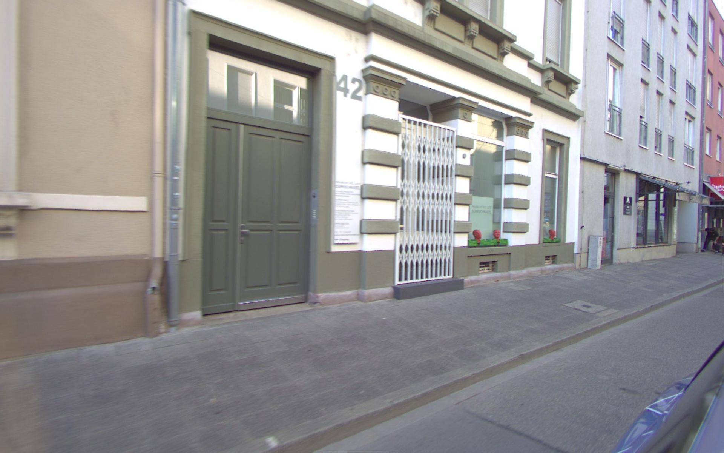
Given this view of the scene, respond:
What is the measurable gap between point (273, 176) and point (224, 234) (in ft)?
3.35

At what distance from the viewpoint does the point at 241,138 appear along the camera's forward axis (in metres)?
4.93

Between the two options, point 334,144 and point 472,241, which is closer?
point 334,144

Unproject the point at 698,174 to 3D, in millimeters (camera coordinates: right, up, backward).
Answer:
(16789, 2226, -18407)

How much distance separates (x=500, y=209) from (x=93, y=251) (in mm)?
7783

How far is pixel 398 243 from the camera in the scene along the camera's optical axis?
20.8 feet

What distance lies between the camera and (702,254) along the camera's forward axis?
1707cm

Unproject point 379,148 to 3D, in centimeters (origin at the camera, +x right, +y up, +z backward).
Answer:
(35, 113, -593)

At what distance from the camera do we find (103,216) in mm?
3938

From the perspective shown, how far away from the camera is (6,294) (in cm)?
339

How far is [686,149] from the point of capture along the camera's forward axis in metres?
16.9

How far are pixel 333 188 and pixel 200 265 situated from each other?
2.09 metres

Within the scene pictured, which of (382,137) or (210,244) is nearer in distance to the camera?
(210,244)

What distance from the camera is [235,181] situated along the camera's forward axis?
4.92 metres

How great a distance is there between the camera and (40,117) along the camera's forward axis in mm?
3603

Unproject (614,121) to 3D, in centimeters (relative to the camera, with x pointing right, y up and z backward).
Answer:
(866, 325, -1261)

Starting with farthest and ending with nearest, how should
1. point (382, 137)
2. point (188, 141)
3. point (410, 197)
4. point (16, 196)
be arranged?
1. point (410, 197)
2. point (382, 137)
3. point (188, 141)
4. point (16, 196)

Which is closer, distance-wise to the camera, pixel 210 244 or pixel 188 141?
pixel 188 141

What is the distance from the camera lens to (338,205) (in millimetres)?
5646

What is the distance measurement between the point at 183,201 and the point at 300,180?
1696 millimetres

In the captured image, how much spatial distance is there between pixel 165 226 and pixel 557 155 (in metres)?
9.91

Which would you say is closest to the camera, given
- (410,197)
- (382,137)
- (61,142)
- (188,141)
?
(61,142)

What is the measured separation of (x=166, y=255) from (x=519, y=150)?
7.36 m
